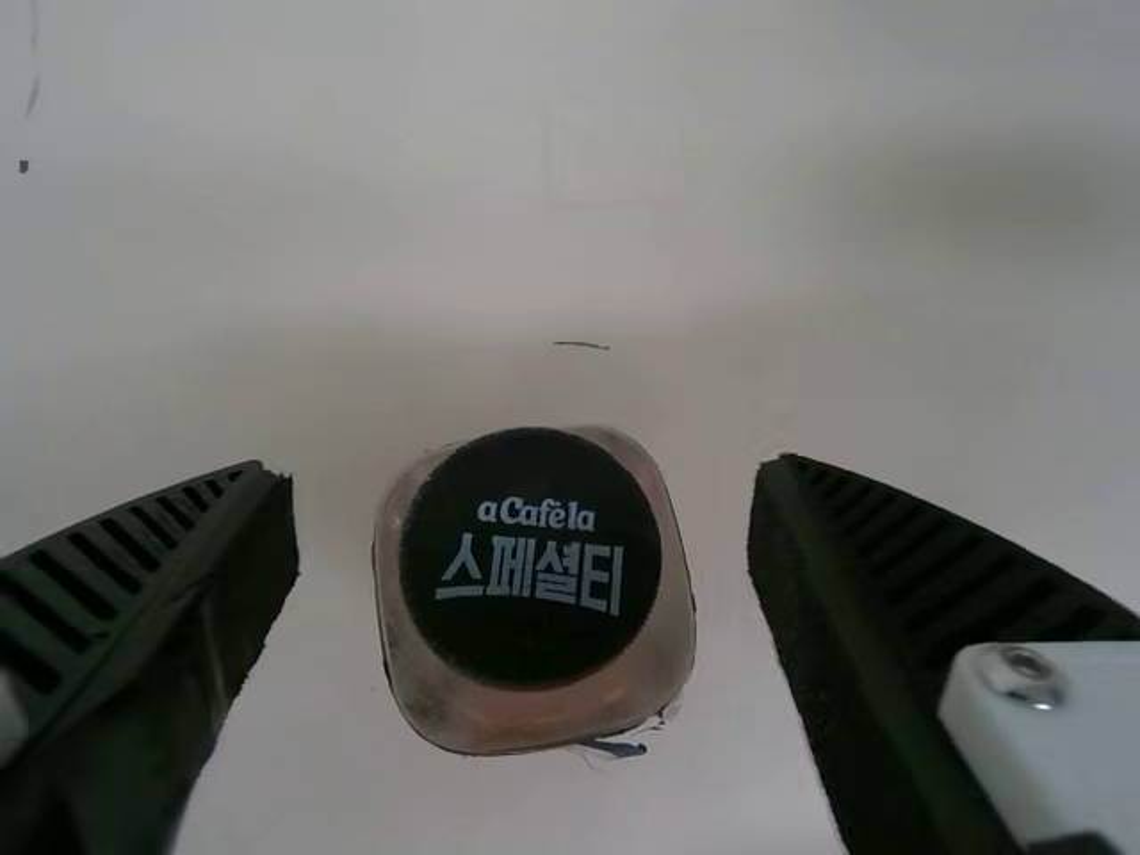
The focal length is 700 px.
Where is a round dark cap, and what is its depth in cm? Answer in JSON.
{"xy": [531, 542], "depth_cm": 10.1}
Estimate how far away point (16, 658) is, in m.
0.072
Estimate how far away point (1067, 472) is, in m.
0.281
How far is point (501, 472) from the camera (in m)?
0.106
